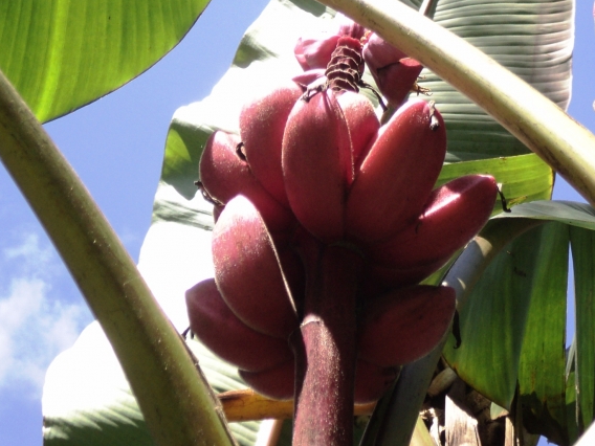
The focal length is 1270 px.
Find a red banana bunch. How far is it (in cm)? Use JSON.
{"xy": [330, 203], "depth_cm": 51.5}
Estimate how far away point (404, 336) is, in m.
0.51
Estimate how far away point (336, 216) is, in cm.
51.9
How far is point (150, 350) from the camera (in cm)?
44.3
